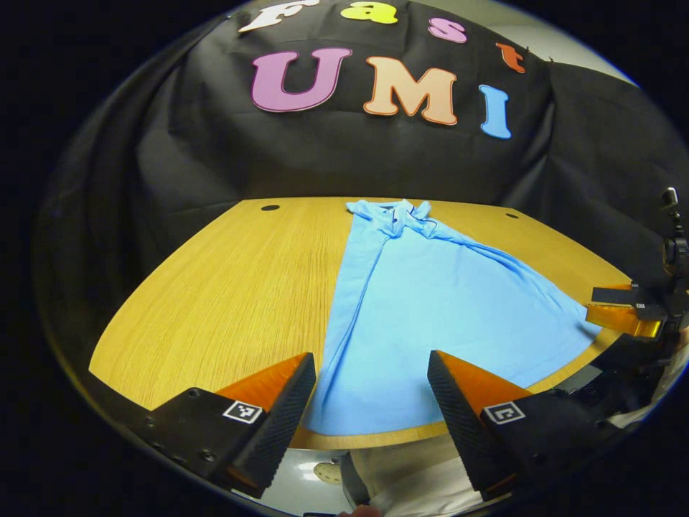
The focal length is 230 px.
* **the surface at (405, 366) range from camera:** 0.178 metres
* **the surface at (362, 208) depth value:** 0.542 metres
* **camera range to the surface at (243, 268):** 0.332 metres
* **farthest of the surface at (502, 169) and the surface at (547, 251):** the surface at (502, 169)
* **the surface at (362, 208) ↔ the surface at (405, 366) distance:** 0.440 metres
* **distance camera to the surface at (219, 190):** 0.663 metres
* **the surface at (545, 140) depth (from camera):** 0.587 metres
